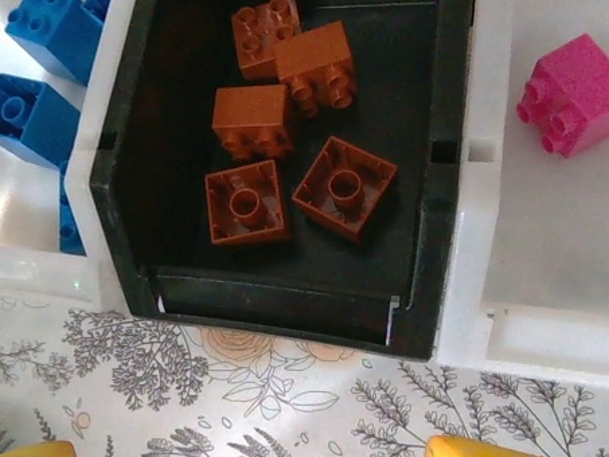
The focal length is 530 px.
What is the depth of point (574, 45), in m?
0.191
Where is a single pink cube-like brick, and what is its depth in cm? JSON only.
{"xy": [577, 93], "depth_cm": 18.6}
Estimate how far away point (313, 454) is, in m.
0.216
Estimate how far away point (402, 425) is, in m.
0.209
